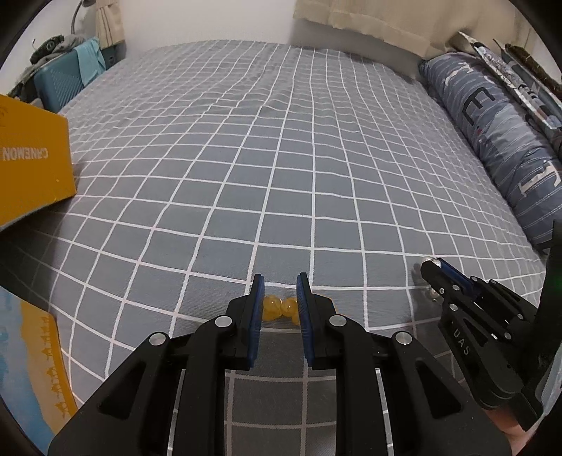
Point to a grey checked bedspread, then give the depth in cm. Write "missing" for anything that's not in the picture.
(281, 158), 26.9 centimetres
